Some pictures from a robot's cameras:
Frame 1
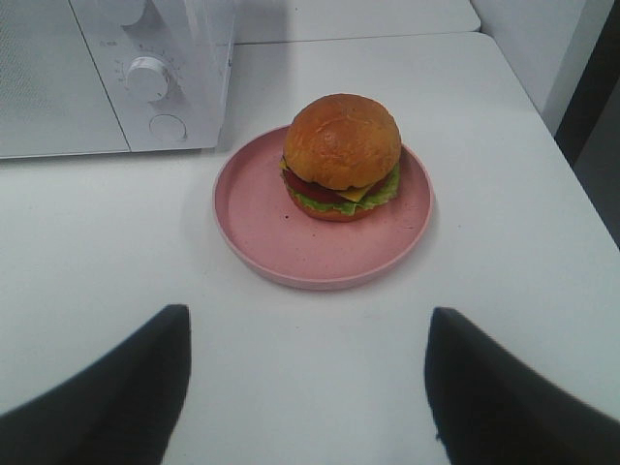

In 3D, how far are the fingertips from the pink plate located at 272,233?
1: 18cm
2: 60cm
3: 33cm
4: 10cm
3
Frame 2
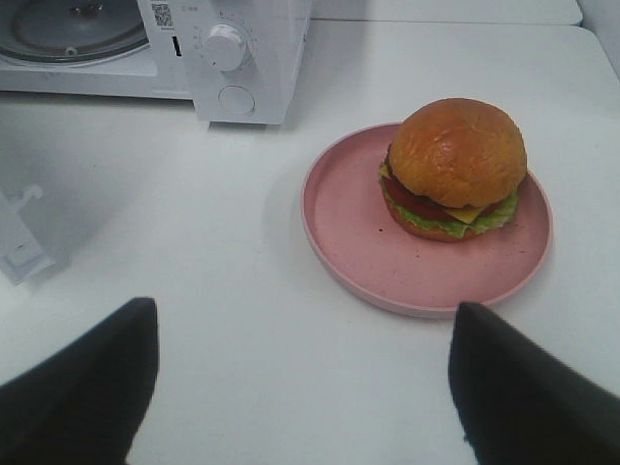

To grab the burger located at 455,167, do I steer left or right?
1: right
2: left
1
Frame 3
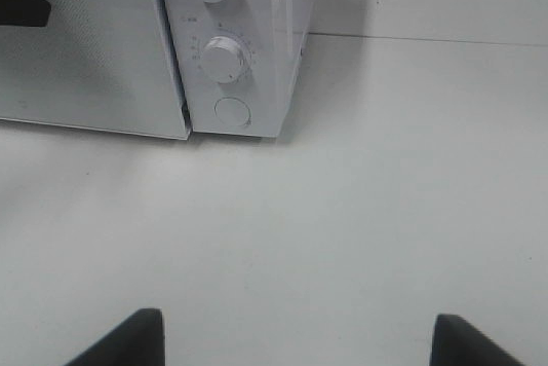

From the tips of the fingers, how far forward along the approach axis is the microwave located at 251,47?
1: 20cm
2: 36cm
2
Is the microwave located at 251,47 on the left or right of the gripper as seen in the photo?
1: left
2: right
1
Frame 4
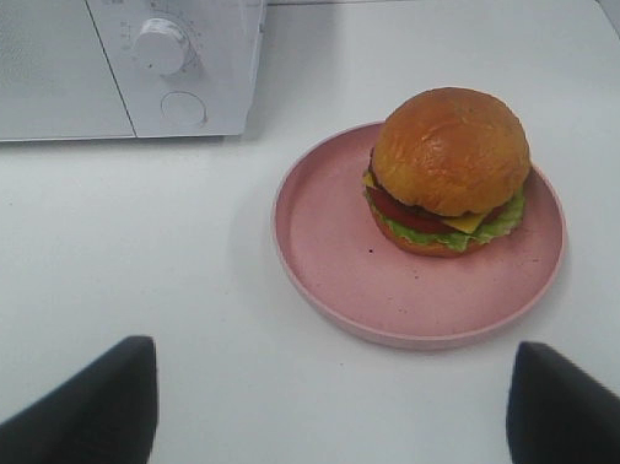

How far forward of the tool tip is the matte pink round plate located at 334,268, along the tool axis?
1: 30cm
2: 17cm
1
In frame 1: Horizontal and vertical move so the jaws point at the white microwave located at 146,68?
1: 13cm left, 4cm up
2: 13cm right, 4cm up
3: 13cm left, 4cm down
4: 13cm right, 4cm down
1
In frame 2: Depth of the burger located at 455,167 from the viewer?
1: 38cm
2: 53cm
1
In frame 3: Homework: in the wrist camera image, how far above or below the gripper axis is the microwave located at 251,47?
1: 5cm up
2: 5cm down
1
